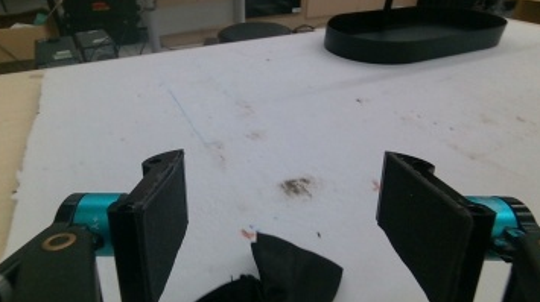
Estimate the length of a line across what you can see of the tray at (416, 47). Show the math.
Physical span: about 25.9 cm
Edge pixels: (324, 39), (503, 29)
Span in the image = sqrt((503 - 324)^2 + (39 - 29)^2) = 179 px
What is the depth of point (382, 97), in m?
0.347
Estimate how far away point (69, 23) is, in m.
2.406
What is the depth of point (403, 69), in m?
0.414
